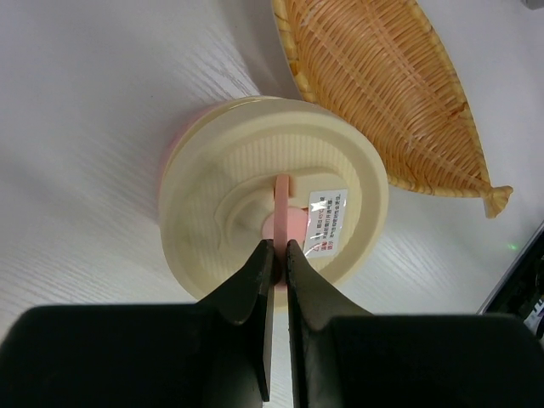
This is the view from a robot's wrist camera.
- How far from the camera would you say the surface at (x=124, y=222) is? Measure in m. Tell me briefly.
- It's roughly 0.203 metres from the lens.
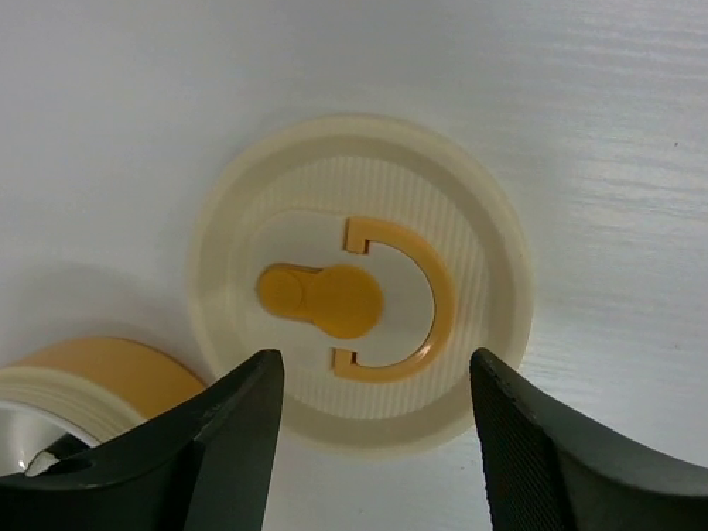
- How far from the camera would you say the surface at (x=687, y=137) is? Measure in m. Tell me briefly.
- It's roughly 0.160 metres from the lens.
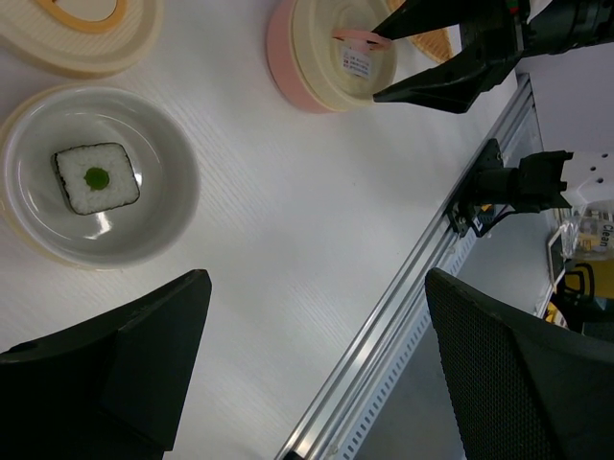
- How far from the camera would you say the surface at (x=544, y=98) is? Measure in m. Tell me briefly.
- It's roughly 0.788 metres from the lens.
